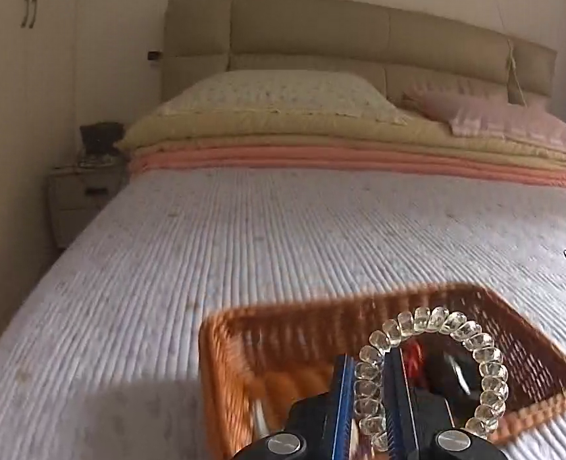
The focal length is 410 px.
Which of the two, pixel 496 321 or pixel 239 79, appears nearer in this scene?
pixel 496 321

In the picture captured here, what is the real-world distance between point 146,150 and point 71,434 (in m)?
0.941

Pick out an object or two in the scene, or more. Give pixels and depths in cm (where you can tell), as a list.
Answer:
- nightstand (85, 204): 155.2 cm
- clear spiral hair tie (440, 353)
- quilted white bedspread (239, 237): 66.0 cm
- orange wicker basket (305, 316): 35.1 cm

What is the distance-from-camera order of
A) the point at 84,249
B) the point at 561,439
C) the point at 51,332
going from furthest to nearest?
the point at 84,249 > the point at 51,332 > the point at 561,439

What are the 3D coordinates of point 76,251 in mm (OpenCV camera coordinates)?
(-344, 28, 608)

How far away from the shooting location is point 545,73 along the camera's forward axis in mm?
1644

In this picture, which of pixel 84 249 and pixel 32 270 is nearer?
pixel 84 249

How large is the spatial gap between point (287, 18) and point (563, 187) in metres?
1.280

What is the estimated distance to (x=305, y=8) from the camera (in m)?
1.531

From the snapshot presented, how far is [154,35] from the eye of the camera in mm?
1667

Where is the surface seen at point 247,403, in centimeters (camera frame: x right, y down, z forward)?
(-3.3, 13.7, 30.5)

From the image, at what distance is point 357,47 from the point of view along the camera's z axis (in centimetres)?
158.1

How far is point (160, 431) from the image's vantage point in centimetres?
28.7

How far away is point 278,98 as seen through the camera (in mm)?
1144

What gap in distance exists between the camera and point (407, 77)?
5.275 feet

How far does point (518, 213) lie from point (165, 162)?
939 millimetres

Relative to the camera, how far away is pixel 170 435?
28.4 centimetres

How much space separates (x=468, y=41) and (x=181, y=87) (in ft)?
4.232
